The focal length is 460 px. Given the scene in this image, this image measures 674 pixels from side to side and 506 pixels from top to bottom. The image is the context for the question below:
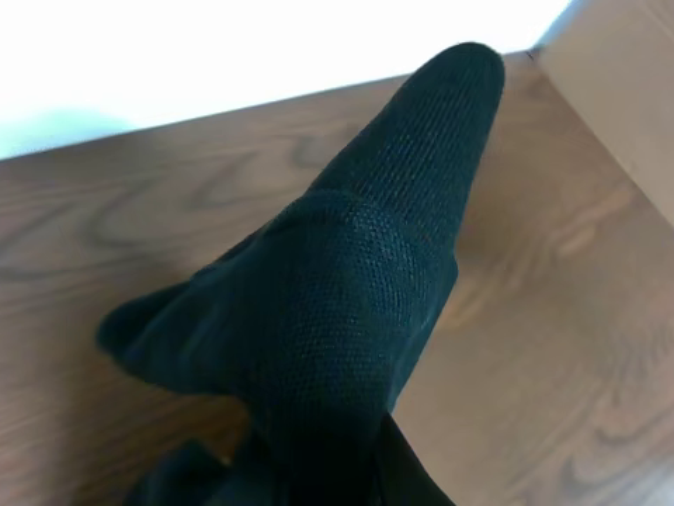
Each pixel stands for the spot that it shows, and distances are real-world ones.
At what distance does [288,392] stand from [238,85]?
50.0cm

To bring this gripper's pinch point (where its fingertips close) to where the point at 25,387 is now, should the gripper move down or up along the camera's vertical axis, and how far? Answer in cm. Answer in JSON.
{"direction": "down", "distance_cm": 7.3}

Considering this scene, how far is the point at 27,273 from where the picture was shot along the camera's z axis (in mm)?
393

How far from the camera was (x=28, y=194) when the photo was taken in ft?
1.39

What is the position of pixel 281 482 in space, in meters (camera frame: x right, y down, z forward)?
(-0.008, 0.033, 0.065)

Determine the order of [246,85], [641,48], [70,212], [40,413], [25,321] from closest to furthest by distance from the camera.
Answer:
[40,413]
[25,321]
[70,212]
[246,85]
[641,48]

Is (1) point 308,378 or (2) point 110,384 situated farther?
(2) point 110,384

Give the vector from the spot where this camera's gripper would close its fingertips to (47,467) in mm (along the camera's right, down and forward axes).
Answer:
(-217, 128, 242)

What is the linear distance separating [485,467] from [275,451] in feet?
1.50

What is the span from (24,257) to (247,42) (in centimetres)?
29.9

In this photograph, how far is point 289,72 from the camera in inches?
21.52

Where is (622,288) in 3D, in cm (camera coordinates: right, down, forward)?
(40.2, 5.1, 64.5)

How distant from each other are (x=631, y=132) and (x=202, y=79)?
26.81 inches

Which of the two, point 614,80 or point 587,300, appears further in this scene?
point 614,80

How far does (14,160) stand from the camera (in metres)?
0.43

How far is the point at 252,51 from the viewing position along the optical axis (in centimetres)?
48.3

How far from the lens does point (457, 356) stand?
50.3 cm

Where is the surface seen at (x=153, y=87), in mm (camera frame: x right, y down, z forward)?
(-184, -166, 453)

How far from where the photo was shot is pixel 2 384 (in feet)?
1.15

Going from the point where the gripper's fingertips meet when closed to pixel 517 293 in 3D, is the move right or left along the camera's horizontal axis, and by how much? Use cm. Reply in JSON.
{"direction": "right", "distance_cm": 22.8}

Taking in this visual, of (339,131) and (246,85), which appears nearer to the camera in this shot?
(246,85)

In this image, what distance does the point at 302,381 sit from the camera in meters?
0.08

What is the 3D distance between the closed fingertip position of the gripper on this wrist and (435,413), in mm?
405

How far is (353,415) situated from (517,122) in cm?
75.7

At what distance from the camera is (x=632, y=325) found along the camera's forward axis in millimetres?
618

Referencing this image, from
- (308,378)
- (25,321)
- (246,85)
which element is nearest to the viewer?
(308,378)

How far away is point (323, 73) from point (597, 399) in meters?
0.52
